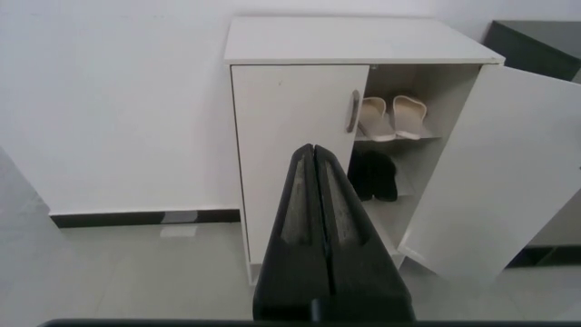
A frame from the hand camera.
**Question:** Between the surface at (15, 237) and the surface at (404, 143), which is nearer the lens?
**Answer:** The surface at (404, 143)

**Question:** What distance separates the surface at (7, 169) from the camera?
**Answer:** Around 126.5 cm

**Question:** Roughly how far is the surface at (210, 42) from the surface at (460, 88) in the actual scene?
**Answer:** Around 59.0 cm

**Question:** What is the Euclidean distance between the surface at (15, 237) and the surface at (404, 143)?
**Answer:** Around 139.1 cm

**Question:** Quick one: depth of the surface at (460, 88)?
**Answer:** Around 63.6 cm

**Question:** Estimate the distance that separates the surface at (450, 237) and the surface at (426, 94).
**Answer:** Around 39.6 cm

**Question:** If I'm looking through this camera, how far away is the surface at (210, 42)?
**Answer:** Around 72.2 cm

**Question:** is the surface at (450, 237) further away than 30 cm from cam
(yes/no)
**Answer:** Yes

